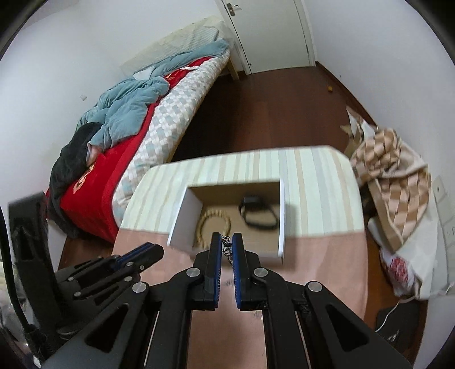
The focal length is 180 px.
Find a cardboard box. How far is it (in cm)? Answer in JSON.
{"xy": [267, 243], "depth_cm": 28.8}
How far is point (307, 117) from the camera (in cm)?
109.3
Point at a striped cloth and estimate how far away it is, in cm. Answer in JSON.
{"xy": [321, 190], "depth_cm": 30.3}
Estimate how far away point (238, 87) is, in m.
1.718
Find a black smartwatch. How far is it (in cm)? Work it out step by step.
Location: (250, 204)
Endpoints: (247, 196), (267, 230)
Apparent span = sqrt((267 - 247)**2 + (230 - 196)**2) = 39 px
Real span ~ 7.0 cm
Depth = focal length * real span / apparent span = 180 * 7.0 / 39 = 32.3 cm
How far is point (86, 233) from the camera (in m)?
0.973
